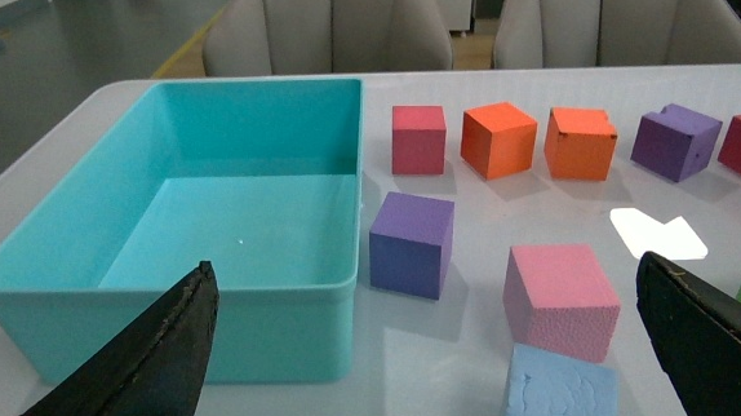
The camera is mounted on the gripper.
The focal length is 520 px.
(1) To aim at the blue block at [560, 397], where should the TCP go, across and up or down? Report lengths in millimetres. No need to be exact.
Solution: Shift it 97 mm to the right and 186 mm down.
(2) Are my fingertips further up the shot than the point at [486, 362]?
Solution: Yes.
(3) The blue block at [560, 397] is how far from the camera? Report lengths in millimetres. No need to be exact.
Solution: Somewhere near 278 mm.
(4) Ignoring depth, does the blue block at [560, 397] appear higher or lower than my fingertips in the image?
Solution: In the image, the blue block at [560, 397] appears lower than the fingertips.
